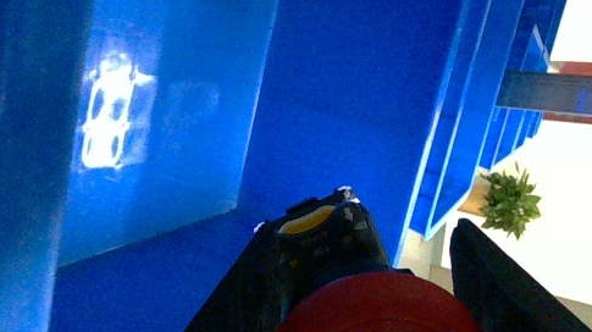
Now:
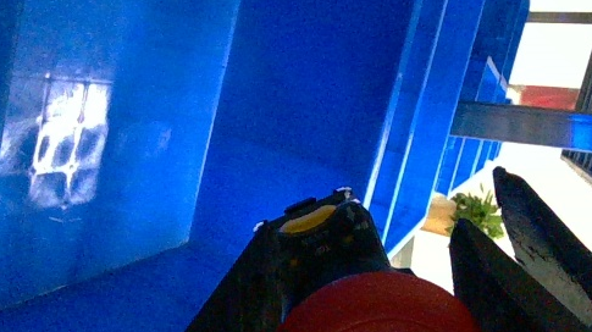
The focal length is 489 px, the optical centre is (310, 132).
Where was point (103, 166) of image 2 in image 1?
[154, 126]
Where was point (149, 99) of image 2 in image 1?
[198, 58]
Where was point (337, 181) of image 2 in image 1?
[391, 144]
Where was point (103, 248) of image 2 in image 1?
[155, 210]
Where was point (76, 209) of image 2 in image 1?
[129, 169]
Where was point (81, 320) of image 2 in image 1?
[137, 280]
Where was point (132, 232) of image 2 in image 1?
[183, 195]
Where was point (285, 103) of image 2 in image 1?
[335, 63]
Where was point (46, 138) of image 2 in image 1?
[100, 94]
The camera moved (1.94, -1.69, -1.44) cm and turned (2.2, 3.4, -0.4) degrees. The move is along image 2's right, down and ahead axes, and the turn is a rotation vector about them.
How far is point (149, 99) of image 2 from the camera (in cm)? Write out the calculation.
In image 1: (198, 58)
Lens distortion: small
With the camera's turn undone = (198, 58) rotated by (-2.2, -3.4, 0.4) degrees = (168, 75)
Shift in y = 75 − 99 = -24 px
Pixels from centre = 75 − 132 = -57 px
Depth = (focal length × move down − pixels from centre × move ahead) ÷ shift = (489 × (-1.69) − (-57) × (-1.44)) ÷ (-24) = (-826.41 − 82.08) ÷ (-24) = -908.49 ÷ (-24) = 37.9 cm
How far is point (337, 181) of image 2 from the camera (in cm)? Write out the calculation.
In image 1: (391, 144)
Lens distortion: small
With the camera's turn undone = (391, 144) rotated by (-2.2, -3.4, 0.4) degrees = (361, 163)
Shift in x = 361 − 337 = 24 px
Pixels from centre = 361 − 310 = 51 px
Depth = (focal length × move right − pixels from centre × move ahead) ÷ shift = (489 × 1.94 − 51 × (-1.44)) ÷ 24 = (948.66 − (-73.44)) ÷ 24 = 1022.1 ÷ 24 = 42.6 cm
